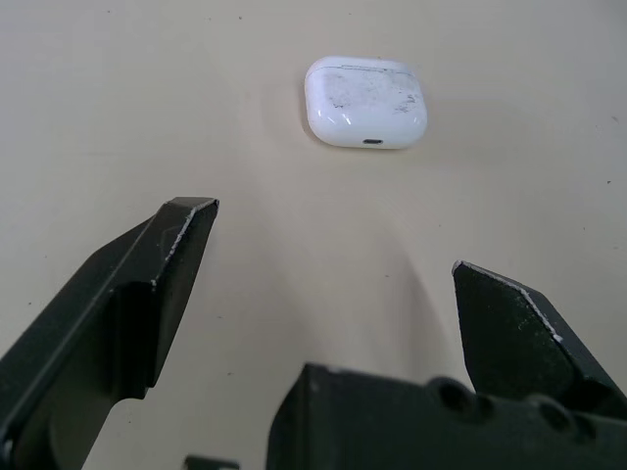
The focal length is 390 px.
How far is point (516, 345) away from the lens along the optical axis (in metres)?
0.08

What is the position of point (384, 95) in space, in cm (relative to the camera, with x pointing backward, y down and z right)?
(-14.1, -5.1, 2.6)

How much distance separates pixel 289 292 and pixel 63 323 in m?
0.07

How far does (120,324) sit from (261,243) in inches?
2.60

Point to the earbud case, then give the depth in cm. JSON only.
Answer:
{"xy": [364, 101], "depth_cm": 13.9}

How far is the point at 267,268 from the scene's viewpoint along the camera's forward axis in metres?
0.12

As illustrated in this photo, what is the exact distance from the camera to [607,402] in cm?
6.4

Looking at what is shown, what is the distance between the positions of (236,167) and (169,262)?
0.244 feet

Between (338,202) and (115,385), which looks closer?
(115,385)

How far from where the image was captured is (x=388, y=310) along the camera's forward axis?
0.398 ft

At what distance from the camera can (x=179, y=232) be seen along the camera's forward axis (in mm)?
72

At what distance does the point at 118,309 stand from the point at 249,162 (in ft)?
0.28

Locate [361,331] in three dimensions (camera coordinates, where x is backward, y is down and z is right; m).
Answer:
(-0.117, 0.030, 0.015)

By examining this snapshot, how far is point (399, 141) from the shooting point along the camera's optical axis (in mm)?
144

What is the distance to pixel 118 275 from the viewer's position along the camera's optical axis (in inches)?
2.46

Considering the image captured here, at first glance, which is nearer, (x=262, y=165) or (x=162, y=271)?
(x=162, y=271)

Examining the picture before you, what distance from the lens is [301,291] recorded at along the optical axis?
0.396 ft
